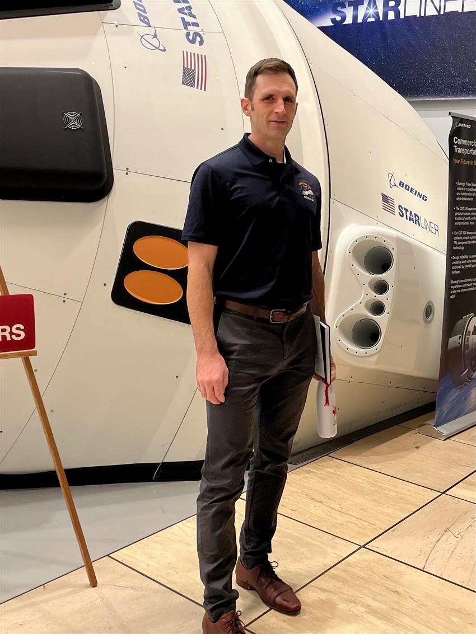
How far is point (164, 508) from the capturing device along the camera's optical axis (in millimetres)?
2545

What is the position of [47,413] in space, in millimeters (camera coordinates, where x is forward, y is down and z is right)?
(2586, 430, -844)

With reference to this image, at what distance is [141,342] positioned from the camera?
2600 millimetres

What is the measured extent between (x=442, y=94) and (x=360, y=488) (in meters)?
3.73

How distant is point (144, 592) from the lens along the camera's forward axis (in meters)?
1.96

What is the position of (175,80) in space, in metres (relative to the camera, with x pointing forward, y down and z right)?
(2.62, -1.07, -0.28)

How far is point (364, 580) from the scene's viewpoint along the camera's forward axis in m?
2.06

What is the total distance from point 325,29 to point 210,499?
511 cm

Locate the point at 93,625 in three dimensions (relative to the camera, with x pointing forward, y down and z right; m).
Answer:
(1.80, 0.96, -0.45)

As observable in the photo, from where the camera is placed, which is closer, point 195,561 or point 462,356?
point 195,561

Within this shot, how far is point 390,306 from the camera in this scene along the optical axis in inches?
119

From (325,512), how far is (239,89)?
1.97 meters

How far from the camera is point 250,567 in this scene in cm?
194

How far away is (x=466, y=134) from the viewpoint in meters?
3.36

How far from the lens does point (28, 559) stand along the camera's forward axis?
7.17 feet

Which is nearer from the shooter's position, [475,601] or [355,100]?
[475,601]

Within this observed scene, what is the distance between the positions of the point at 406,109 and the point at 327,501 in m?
2.56

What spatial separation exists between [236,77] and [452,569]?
2287 millimetres

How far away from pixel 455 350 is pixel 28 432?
97.4 inches

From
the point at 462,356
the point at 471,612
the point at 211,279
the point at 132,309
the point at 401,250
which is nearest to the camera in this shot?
the point at 211,279

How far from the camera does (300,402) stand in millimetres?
1836

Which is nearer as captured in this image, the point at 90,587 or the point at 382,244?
the point at 90,587

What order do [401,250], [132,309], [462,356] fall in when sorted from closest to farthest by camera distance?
[132,309] → [401,250] → [462,356]
